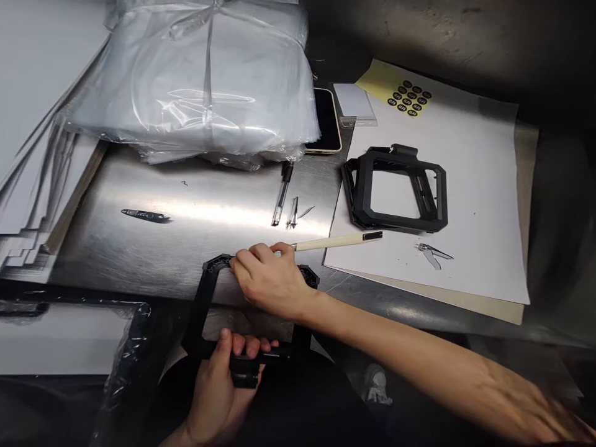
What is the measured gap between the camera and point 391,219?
0.30 meters

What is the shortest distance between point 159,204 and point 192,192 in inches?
1.84

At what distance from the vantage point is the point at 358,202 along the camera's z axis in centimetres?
28.4

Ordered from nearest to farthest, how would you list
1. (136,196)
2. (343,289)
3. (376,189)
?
(136,196), (343,289), (376,189)

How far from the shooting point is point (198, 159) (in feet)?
0.80

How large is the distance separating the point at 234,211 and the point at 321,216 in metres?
0.12

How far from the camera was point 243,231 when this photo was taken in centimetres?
24.9

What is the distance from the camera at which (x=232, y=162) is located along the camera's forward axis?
0.768ft

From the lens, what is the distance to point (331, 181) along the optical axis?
0.31 meters

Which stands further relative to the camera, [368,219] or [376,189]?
[376,189]

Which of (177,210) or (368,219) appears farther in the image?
(368,219)

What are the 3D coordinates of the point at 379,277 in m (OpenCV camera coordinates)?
(0.107, 0.099, 0.307)

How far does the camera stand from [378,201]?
1.493 feet

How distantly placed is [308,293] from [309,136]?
0.24m

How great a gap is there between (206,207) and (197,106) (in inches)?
5.68

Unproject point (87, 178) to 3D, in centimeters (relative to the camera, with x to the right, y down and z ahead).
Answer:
(-24.0, -7.0, 17.4)

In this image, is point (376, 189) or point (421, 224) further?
point (376, 189)

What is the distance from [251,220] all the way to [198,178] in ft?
0.34

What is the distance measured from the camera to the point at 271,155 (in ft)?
0.79

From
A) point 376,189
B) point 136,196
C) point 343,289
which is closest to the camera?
point 136,196

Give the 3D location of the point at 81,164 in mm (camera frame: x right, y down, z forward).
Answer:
(-240, -88, 168)

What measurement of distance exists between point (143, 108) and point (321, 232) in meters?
0.28

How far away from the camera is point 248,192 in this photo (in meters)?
0.26
